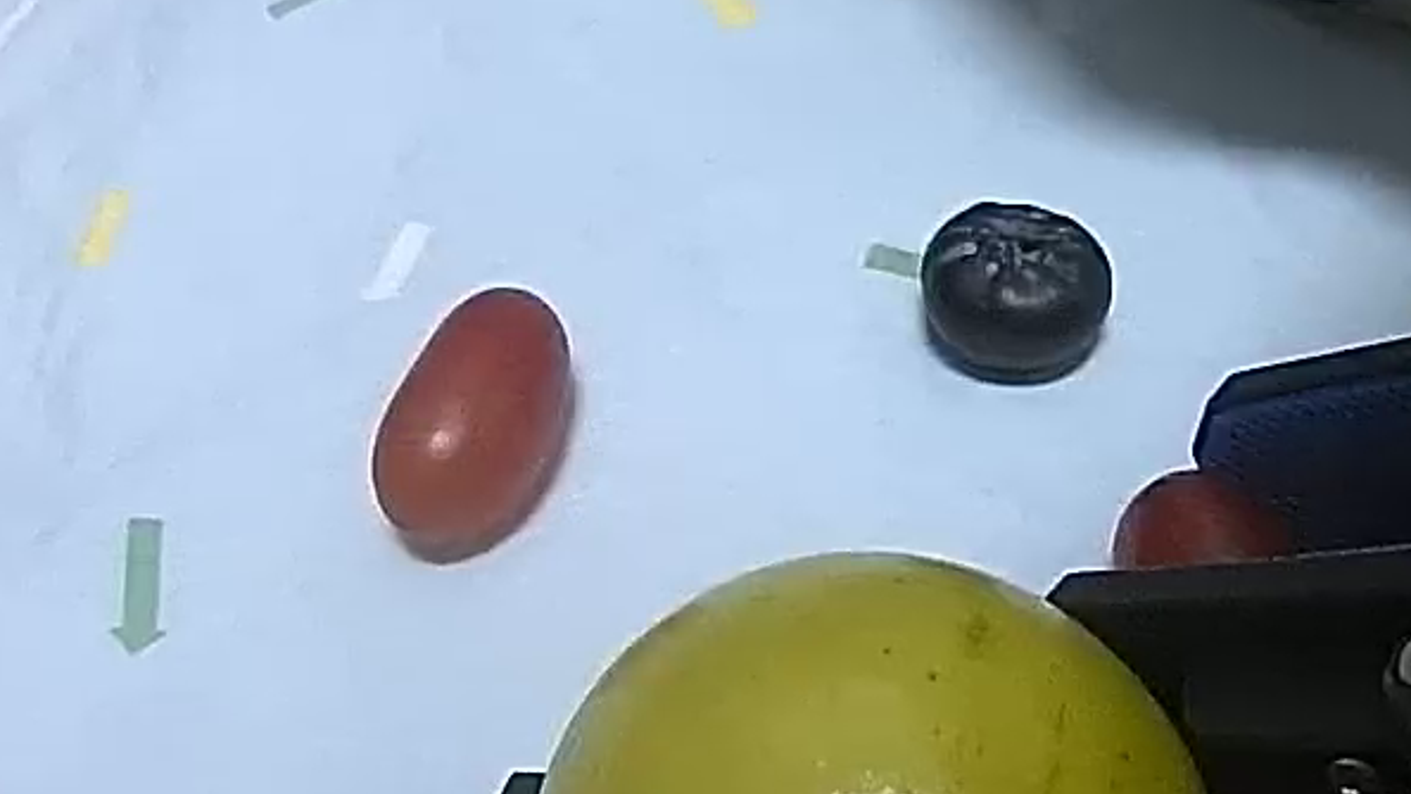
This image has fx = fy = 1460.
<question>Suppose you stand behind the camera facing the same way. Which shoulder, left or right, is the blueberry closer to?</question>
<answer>right</answer>
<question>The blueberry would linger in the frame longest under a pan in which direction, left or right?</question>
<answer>right</answer>
